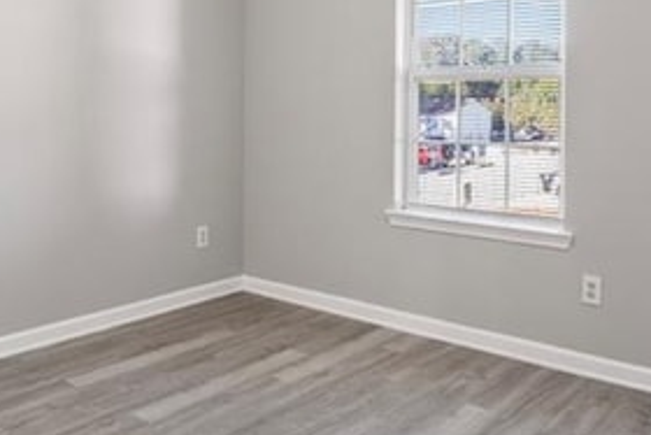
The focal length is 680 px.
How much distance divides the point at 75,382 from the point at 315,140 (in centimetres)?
186

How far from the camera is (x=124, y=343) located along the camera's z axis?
11.3 feet

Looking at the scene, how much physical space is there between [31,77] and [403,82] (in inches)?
75.6

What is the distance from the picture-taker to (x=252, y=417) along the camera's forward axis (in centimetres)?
271

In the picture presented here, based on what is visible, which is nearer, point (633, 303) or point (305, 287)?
point (633, 303)

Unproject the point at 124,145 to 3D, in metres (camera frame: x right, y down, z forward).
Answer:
(-1.10, -0.40, 3.63)

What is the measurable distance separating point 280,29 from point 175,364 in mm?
2055

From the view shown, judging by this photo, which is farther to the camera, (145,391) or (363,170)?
(363,170)

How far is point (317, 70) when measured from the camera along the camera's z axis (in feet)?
12.9

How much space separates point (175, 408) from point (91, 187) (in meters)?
1.32

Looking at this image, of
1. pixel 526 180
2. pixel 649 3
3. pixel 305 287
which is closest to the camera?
pixel 649 3

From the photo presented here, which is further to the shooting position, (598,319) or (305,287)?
(305,287)

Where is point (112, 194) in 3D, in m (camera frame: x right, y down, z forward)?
(-1.15, -0.14, 3.60)

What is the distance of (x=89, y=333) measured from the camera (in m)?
3.56

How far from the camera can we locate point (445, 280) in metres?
3.58

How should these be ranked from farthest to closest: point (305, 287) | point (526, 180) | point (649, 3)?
point (305, 287)
point (526, 180)
point (649, 3)

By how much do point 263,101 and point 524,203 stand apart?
1.73m

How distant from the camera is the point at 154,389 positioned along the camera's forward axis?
115 inches

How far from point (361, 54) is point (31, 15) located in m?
1.74

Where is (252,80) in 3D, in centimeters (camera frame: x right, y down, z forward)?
(-48, -89, 425)

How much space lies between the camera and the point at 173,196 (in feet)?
12.9

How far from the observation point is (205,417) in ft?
8.84

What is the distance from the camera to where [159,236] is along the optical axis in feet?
12.8
